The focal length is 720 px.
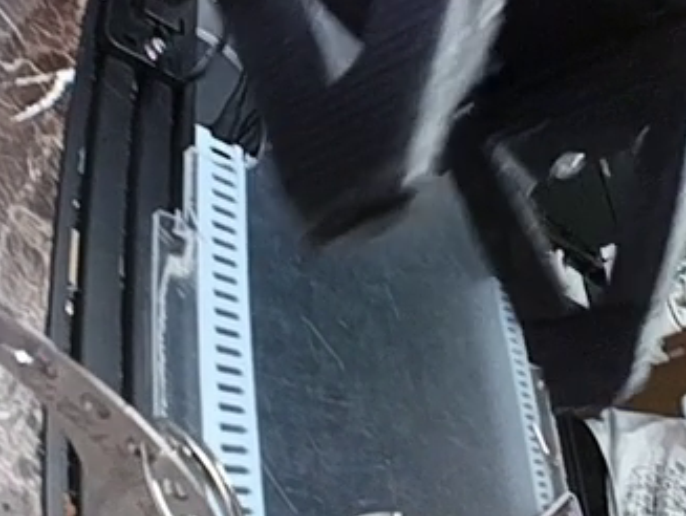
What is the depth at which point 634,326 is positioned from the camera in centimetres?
10.8

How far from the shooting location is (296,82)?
78 mm

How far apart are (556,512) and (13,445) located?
0.50 meters

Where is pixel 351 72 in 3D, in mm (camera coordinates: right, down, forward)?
(1, -19, 73)

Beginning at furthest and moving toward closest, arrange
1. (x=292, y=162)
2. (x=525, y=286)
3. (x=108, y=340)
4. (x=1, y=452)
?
1. (x=108, y=340)
2. (x=1, y=452)
3. (x=525, y=286)
4. (x=292, y=162)

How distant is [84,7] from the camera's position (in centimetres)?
39.4

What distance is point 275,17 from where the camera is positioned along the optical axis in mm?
83

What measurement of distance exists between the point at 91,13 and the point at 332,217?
38.7 centimetres

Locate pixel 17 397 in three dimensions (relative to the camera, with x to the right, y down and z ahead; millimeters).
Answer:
(-139, 59, 282)

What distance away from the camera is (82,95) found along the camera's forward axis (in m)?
0.37

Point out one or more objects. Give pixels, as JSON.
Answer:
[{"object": "keyring", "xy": [43, 387]}]

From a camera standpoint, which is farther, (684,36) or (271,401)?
(271,401)

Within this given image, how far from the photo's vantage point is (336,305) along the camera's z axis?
48.0 cm

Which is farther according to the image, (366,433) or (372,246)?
(372,246)

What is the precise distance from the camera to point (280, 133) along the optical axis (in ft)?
0.25

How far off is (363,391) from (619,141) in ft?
1.16

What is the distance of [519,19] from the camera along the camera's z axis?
0.14 meters
